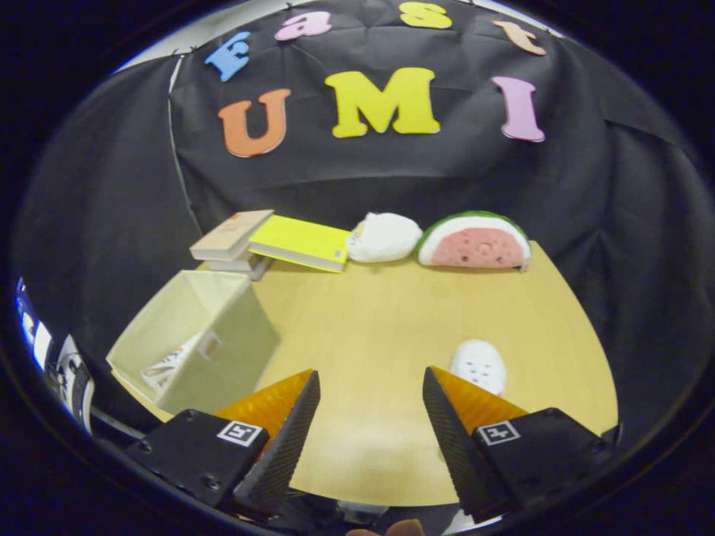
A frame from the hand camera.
<question>The tan book at (232, 234) vs the storage box at (217, 346), which is nearer the lens?</question>
<answer>the storage box</answer>
<question>Okay, how far behind the pale wooden counter at (375, 327) does the watermelon-slice plush at (476, 242) sit?</question>
<answer>0.065m</answer>
<question>Roughly how far is the yellow book at (300, 243) from the watermelon-slice plush at (476, 242) in the actual scene?</question>
<answer>0.435m</answer>
<question>What's the depth to the yellow book at (300, 243)?</question>
<answer>0.617m</answer>
<question>Along the viewing direction, how far away is point (384, 352)?</question>
<answer>0.374m</answer>
<question>the depth at the white plush toy at (385, 237)?</question>
<answer>0.576m</answer>
